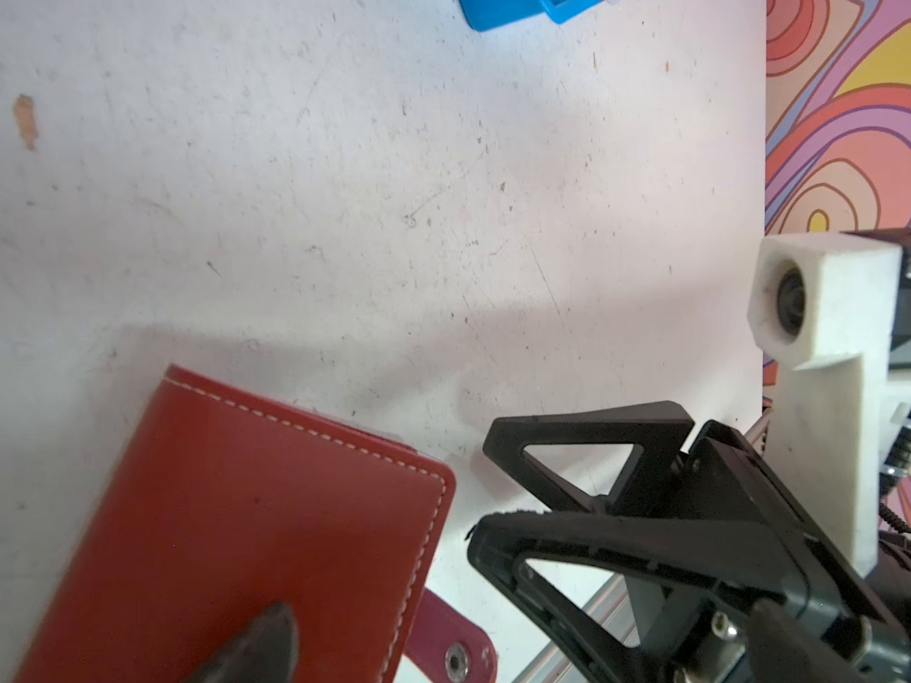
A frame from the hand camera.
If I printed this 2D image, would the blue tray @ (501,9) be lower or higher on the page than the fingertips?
higher
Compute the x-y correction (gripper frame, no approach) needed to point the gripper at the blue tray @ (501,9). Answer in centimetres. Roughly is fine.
1 centimetre to the left and 12 centimetres up
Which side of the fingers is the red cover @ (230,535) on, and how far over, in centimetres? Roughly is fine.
6 centimetres to the left
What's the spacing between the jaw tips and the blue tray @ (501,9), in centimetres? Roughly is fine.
19 centimetres
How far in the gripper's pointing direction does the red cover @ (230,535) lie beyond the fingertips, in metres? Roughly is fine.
0.01 metres
